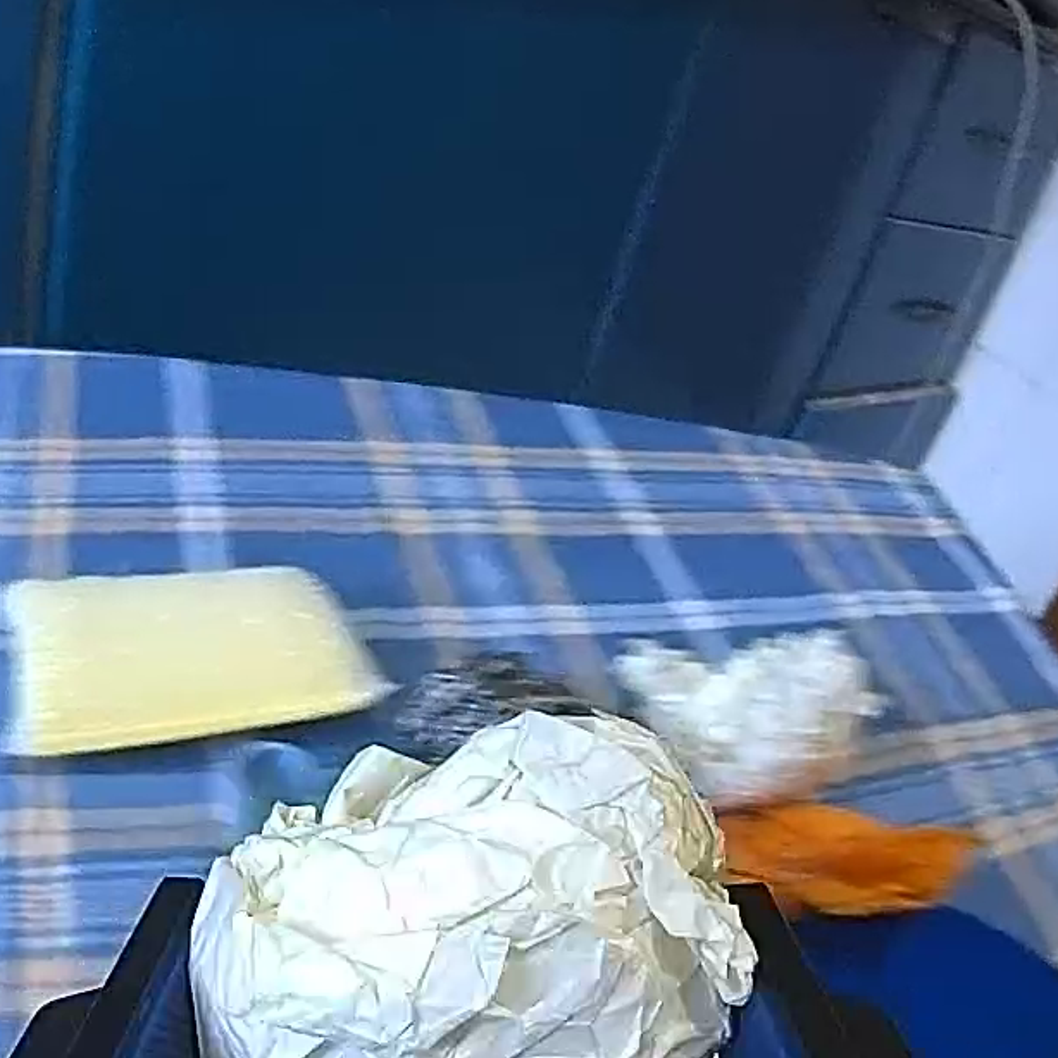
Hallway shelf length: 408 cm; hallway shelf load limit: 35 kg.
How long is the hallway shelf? The hallway shelf is 408 cm long.
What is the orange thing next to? A white, fluffy-looking wad
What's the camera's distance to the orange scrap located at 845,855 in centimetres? Approximately 22.5 centimeters.
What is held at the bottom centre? A crumpled ball of white paper
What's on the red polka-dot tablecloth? The tablecloth is actually blue plaid, not red polka-dot, and it has a yellow block and some crumpled items on it.
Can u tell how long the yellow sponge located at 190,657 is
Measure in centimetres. Probably 8.8 centimeters.
